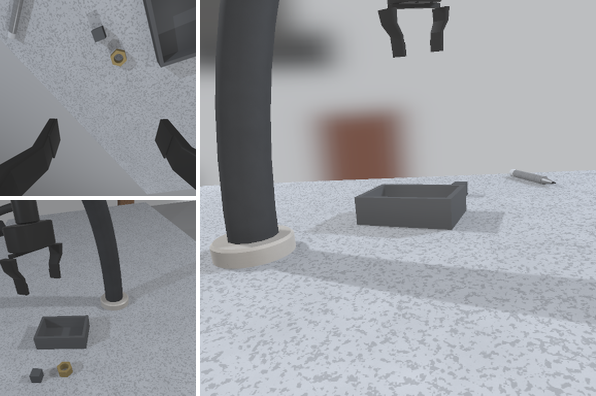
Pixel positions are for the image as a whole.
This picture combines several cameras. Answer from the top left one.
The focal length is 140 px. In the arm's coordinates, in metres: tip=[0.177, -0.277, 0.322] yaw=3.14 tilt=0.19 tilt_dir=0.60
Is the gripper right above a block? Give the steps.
Block: pixel (98, 34)
Spot straight below the gripper: (118, 52)
Gap right in the picture ≈ -0.041 m
Gap up in the picture ≈ 0.040 m
Picture right, in the arm's axes = (cos(yaw), sin(yaw)) = (cos(3.14), sin(3.14)) = (-1.000, 0.002)
Picture up, in the arm's axes = (-sin(yaw), cos(yaw)) = (-0.002, -1.000)
Move = gap right · picture right + gap up · picture up = -0.041 · (-1.000, 0.002) + 0.040 · (-0.002, -1.000) = (0.041, -0.040) m
New position = tip + move = (0.177, -0.277) + (0.041, -0.040) = (0.218, -0.317) m
Length of the move = √(0.041² + (-0.040)²) = 0.057 m
Lined up (within 0.02 m)? 0.057 ≥ 0.02, so no
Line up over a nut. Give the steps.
Nut: pixel (119, 62)
Spot straight below the gripper: (118, 52)
Gap right in the picture ≈ 0.006 m
Gap up in the picture ≈ -0.019 m
Picture right, in the arm's axes = (cos(yaw), sin(yaw)) = (cos(3.14), sin(3.14)) = (-1.000, 0.002)
Picture up, in the arm's axes = (-sin(yaw), cos(yaw)) = (-0.002, -1.000)
Move = gap right · picture right + gap up · picture up = 0.006 · (-1.000, 0.002) + (-0.019) · (-0.002, -1.000) = (-0.006, 0.019) m
New position = tip + move = (0.177, -0.277) + (-0.006, 0.019) = (0.171, -0.258) m
Length of the move = √((-0.006)² + 0.019²) = 0.01992 m
Already lined up (within 0.02 m)? 0.01992 < 0.02, so yes
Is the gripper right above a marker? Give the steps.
Marker: pixel (14, 18)
Spot straight below the gripper: (118, 52)
Gap right in the picture ≈ -0.222 m
Gap up in the picture ≈ 0.063 m
Picture right, in the arm's axes = (cos(yaw), sin(yaw)) = (cos(3.14), sin(3.14)) = (-1.000, 0.002)
Picture up, in the arm's axes = (-sin(yaw), cos(yaw)) = (-0.002, -1.000)
Move = gap right · picture right + gap up · picture up = -0.222 · (-1.000, 0.002) + 0.063 · (-0.002, -1.000) = (0.222, -0.063) m
New position = tip + move = (0.177, -0.277) + (0.222, -0.063) = (0.399, -0.340) m
Length of the move = √(0.222² + (-0.063)²) = 0.231 m
Lined up (within 0.02 m)? 0.231 ≥ 0.02, so no
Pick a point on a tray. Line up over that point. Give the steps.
Tray: pixel (172, 29)
Spot straight below the gripper: (118, 52)
Gap right in the picture ≈ 0.101 m
Gap up in the picture ≈ 0.050 m
Picture right, in the arm's axes = (cos(yaw), sin(yaw)) = (cos(3.14), sin(3.14)) = (-1.000, 0.002)
Picture up, in the arm's axes = (-sin(yaw), cos(yaw)) = (-0.002, -1.000)
Move = gap right · picture right + gap up · picture up = 0.101 · (-1.000, 0.002) + 0.050 · (-0.002, -1.000) = (-0.101, -0.050) m
New position = tip + move = (0.177, -0.277) + (-0.101, -0.050) = (0.076, -0.327) m
Length of the move = √((-0.101)² + (-0.050)²) = 0.113 m
Already lined up (within 0.02 m)? 0.113 ≥ 0.02, so no
